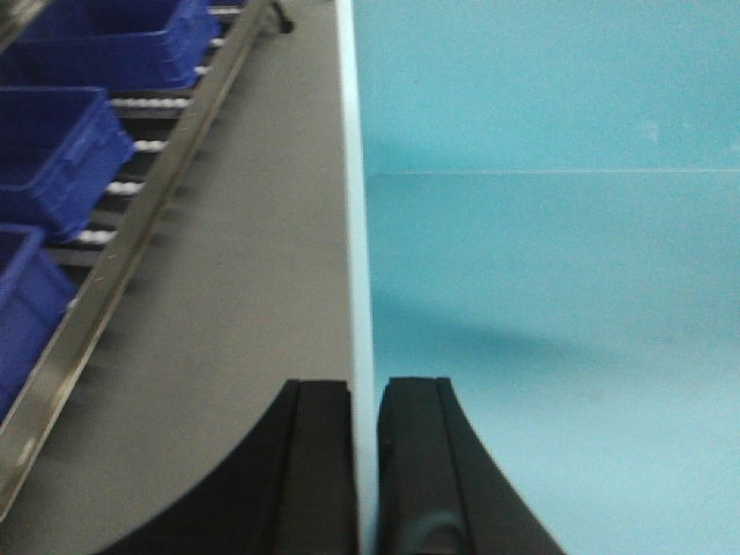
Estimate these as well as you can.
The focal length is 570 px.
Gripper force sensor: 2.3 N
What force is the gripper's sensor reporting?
The gripper's force sensor reads 2.3 N.

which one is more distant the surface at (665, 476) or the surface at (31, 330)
the surface at (31, 330)

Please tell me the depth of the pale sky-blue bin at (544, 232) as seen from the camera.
9.0 inches

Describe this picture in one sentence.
A dark two-fingered gripper is held over the edge of a smooth light blue surface that looks like the inside of a bin, with a grey floor and some deeper blue containers on a metal-railed track to the left.

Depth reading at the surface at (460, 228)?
9.1 inches

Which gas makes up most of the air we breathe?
Nitrogen

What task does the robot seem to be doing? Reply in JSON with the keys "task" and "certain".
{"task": "possibly moving items into or out of a container", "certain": false}

